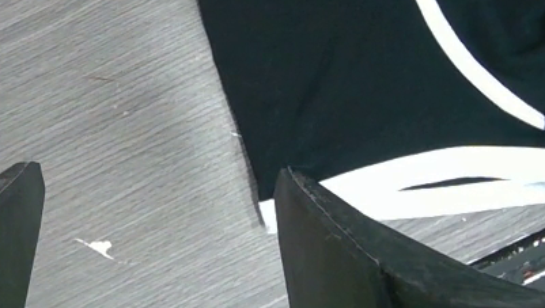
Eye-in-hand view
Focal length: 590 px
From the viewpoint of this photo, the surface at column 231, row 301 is 0.338 metres away.
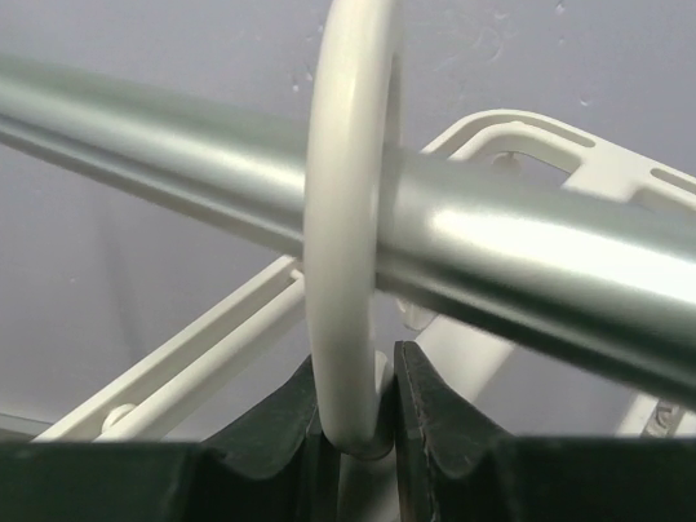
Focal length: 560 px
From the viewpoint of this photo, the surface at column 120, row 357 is 0.654 metres away.
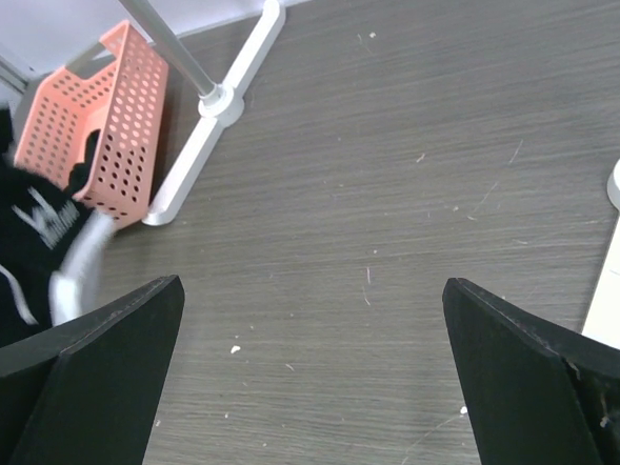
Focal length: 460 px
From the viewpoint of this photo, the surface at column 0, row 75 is 0.903 metres away.
